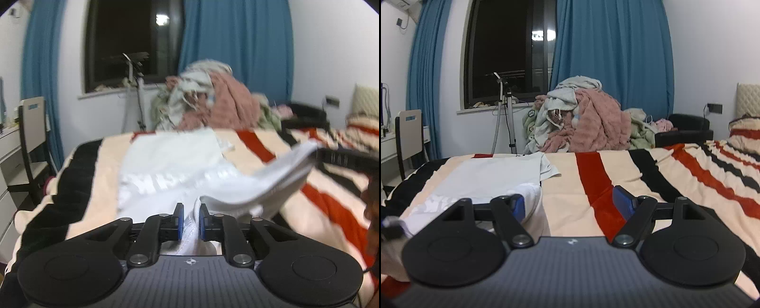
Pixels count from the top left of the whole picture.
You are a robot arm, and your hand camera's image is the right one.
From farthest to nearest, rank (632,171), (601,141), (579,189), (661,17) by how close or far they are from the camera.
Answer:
(661,17), (601,141), (632,171), (579,189)

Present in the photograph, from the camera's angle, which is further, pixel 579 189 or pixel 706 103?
pixel 706 103

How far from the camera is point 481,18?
4.584 feet

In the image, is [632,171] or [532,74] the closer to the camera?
[632,171]

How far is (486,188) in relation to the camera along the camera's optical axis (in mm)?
394

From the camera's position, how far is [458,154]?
1.599 m

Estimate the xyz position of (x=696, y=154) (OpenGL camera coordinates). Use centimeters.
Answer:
(52.4, -3.4, -61.8)

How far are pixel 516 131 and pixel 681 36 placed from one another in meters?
2.107

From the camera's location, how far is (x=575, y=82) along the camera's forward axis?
4.453 feet

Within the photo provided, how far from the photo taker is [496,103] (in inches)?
64.08

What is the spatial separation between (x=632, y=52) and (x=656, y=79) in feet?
1.417

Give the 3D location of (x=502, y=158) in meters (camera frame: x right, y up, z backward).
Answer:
(-0.234, -0.040, -0.549)

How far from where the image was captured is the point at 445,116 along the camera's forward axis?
1.500m

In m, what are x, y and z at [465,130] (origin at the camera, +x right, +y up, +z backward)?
(-1.126, 0.172, -1.576)

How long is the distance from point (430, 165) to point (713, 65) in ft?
6.994

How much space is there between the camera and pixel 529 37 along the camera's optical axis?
62.96 inches

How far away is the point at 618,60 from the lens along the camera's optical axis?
5.436 ft

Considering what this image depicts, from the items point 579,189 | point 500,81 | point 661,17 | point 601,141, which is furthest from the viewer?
point 661,17

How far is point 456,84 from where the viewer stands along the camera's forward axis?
4.809 feet

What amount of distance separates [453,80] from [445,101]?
0.782 feet

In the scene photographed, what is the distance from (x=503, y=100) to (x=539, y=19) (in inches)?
41.44

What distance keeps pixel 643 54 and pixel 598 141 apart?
1.289 metres

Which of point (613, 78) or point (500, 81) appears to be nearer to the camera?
point (500, 81)
